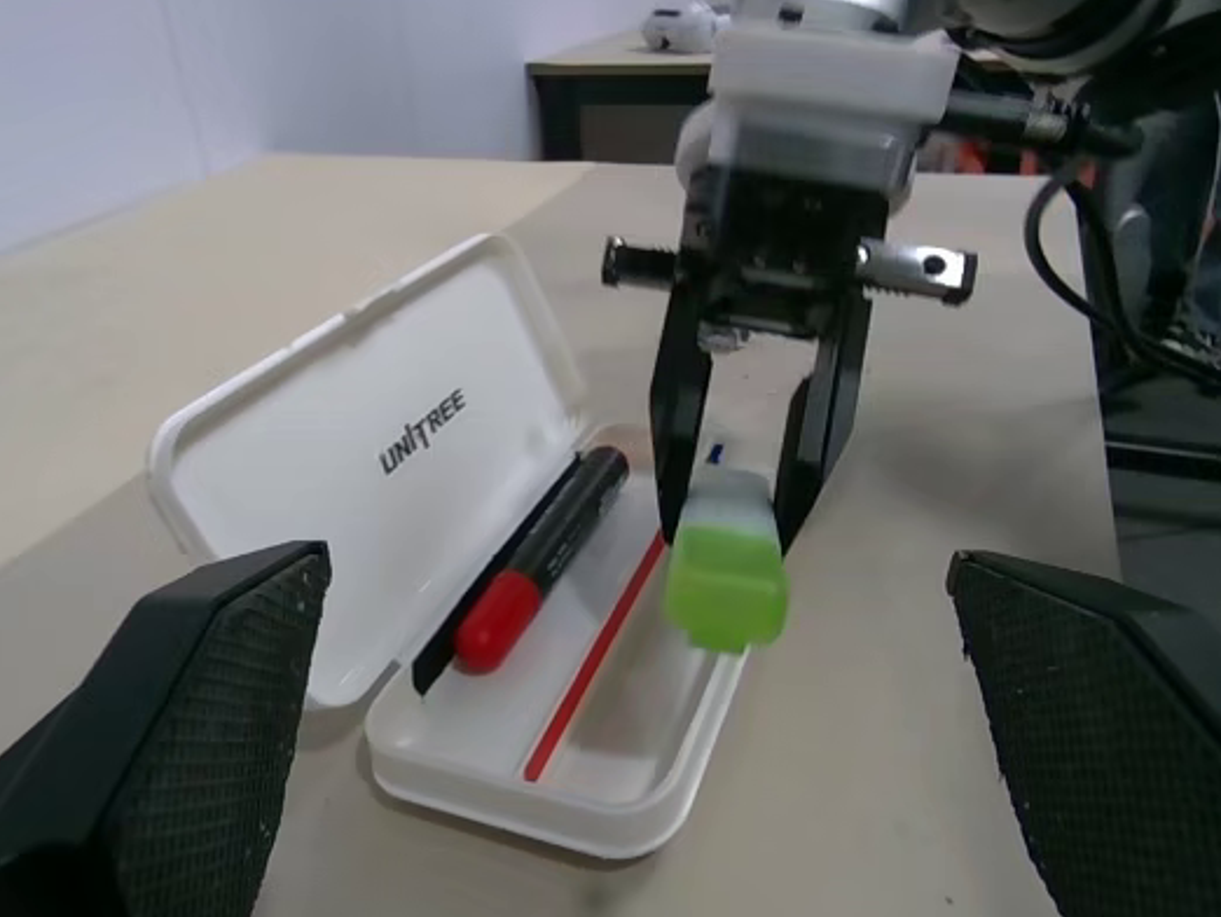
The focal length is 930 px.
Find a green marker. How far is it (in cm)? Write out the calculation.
Pixel: (728, 576)
Edge pixels: (670, 559), (782, 559)
Size in the image = 782 - 670 = 112 px
Actual size: about 2.6 cm
Distance = focal length * actual size / size in the image = 930 * 2.6 / 112 = 21.6 cm
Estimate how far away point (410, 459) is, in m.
0.292
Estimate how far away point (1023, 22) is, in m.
0.278
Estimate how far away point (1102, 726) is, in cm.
7.4
